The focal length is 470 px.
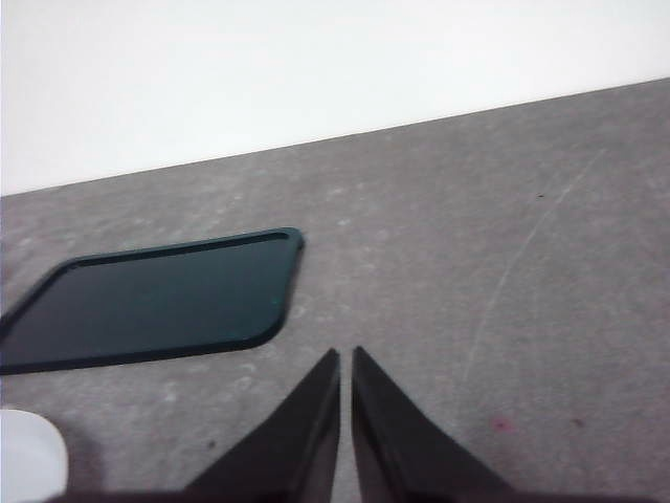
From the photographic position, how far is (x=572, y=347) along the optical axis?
27.7 centimetres

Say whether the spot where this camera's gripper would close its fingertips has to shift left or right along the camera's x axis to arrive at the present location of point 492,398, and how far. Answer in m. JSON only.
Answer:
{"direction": "right", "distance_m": 0.080}

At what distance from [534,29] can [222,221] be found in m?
0.472

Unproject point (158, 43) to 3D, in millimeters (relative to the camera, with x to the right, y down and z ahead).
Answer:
(-252, -283, 649)

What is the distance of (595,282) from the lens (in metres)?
0.322

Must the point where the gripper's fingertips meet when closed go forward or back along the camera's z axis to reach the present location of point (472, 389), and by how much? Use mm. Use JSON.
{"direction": "forward", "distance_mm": 143}

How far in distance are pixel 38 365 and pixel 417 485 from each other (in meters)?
0.375

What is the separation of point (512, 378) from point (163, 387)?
22.2 cm

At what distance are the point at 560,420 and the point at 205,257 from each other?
33.5 cm

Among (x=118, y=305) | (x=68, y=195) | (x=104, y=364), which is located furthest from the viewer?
(x=68, y=195)

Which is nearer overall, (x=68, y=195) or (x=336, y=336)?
(x=336, y=336)

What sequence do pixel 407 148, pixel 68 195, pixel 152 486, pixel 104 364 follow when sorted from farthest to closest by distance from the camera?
pixel 68 195 → pixel 407 148 → pixel 104 364 → pixel 152 486

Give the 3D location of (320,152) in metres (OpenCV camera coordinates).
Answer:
(-0.032, -0.138, 0.665)

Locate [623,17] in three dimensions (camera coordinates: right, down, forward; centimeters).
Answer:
(36.1, -30.0, 60.9)

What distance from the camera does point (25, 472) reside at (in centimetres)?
26.9

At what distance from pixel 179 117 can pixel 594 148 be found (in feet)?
1.812

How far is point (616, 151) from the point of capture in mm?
486

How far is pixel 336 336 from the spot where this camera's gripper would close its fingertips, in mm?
204

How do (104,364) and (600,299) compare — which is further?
(104,364)

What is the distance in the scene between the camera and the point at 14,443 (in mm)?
286

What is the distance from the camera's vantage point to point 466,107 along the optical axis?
0.675 meters

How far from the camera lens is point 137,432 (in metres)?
0.287

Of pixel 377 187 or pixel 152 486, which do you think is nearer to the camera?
pixel 152 486

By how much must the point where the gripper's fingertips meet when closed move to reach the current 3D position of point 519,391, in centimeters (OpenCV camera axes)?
(9.5, 4.7, 13.5)

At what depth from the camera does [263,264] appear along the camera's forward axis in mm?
423

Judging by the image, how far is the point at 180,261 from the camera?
1.504 ft

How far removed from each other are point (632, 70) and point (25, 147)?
0.893 m
